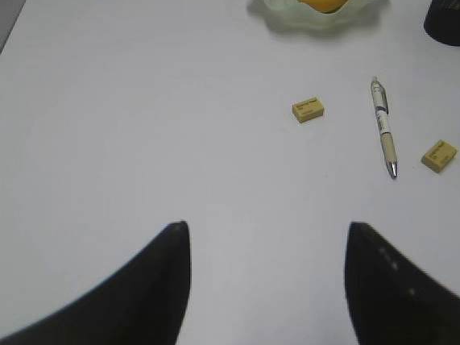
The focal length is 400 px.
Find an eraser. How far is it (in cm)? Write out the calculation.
Pixel: (441, 154)
Opposite edges: (431, 148), (447, 164)
Size in pixels = √((447 − 431)² + (164 − 148)²) = 23 px
True size ≈ 2.2 cm
Depth = focal length × true size / size in pixels = 400 × 2.2 / 23 = 38.3 cm
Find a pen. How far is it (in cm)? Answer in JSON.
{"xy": [380, 102], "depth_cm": 46.2}
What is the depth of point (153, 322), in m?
0.087
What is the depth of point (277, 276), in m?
0.344
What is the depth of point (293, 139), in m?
0.440
